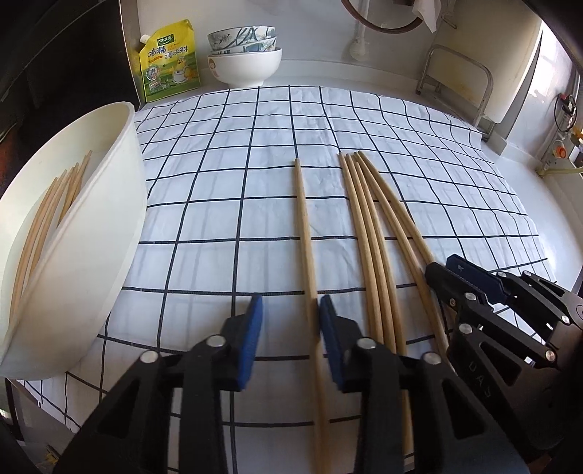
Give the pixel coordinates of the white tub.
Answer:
(91,233)

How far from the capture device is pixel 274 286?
5.22 inches

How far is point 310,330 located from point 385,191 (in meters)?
0.14

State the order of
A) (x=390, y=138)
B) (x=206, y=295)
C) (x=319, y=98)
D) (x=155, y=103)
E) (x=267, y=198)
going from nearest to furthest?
(x=206, y=295) → (x=267, y=198) → (x=390, y=138) → (x=319, y=98) → (x=155, y=103)

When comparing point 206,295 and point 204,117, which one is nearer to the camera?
point 206,295

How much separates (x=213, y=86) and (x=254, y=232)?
0.39m

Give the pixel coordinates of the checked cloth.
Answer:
[226,204]

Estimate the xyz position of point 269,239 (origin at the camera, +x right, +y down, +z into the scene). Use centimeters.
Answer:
(-1.5, -0.4, 15.1)

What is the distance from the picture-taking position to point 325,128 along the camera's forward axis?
0.24 meters

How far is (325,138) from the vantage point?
0.743 feet

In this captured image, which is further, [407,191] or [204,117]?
[204,117]

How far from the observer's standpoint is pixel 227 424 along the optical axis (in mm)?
86

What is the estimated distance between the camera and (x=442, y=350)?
10.7 centimetres

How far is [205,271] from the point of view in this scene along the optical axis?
13.6 centimetres

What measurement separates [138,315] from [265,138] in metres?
0.21

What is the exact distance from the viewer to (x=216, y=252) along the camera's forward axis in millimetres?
144

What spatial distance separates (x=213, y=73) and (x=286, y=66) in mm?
173

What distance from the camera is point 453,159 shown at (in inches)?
9.24

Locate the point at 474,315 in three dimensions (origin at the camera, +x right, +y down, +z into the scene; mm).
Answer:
(89, 34, 77)

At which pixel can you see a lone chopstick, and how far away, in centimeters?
(304, 233), 15.2 centimeters
